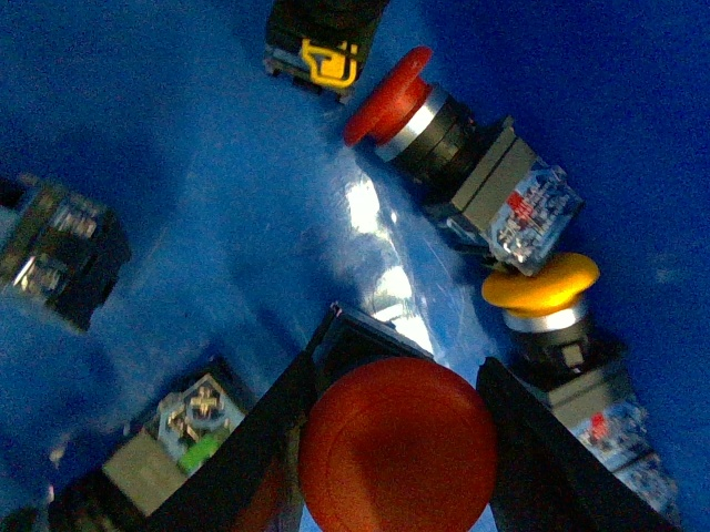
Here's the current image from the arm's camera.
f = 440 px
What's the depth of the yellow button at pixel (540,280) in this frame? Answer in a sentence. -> The scene depth at the yellow button at pixel (540,280) is 5.5 inches.
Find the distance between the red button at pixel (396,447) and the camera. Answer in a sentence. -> Relative to the camera, the red button at pixel (396,447) sits at a depth of 3.0 inches.
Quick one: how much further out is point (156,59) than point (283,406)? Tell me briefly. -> Relative to point (283,406), point (156,59) is further back by 2.4 inches.
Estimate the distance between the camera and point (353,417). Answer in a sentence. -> From the viewpoint of this photo, point (353,417) is 3.0 inches away.
